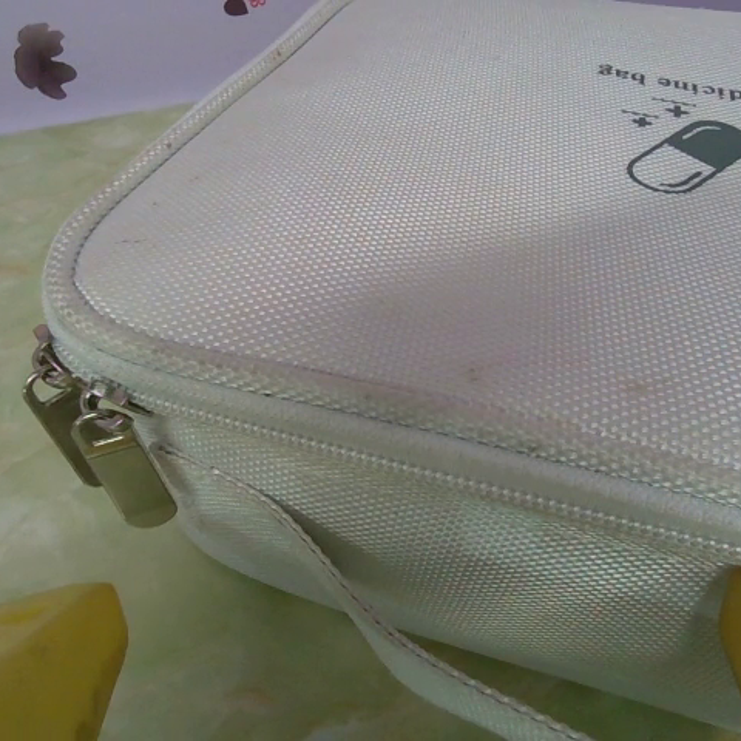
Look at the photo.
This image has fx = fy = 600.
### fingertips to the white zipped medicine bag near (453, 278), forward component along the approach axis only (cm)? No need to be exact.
4 centimeters

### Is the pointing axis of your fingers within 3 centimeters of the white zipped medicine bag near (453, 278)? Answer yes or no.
No

